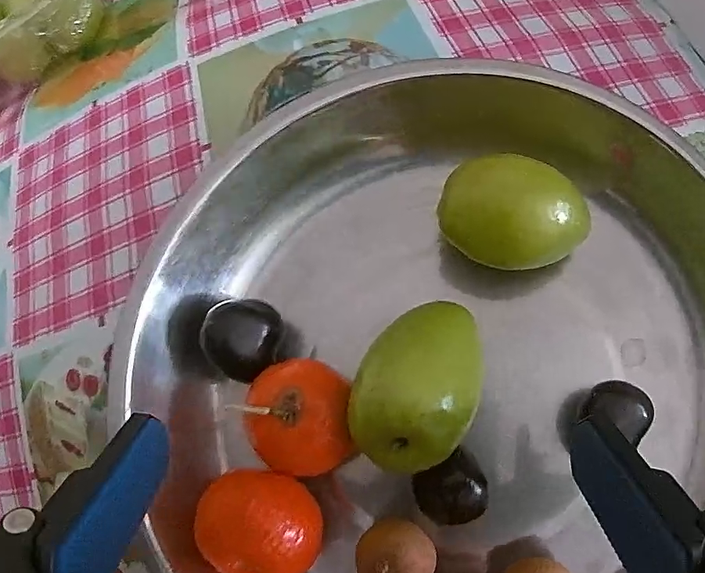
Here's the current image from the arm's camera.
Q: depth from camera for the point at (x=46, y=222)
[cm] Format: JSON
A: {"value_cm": 21.5}
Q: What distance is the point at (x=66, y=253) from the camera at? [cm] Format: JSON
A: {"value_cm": 20.7}
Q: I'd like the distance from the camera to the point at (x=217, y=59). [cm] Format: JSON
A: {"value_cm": 22.5}
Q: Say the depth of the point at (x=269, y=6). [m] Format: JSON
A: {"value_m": 0.230}
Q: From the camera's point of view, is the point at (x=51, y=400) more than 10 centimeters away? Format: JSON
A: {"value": true}
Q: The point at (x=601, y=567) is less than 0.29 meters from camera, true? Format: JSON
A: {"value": true}
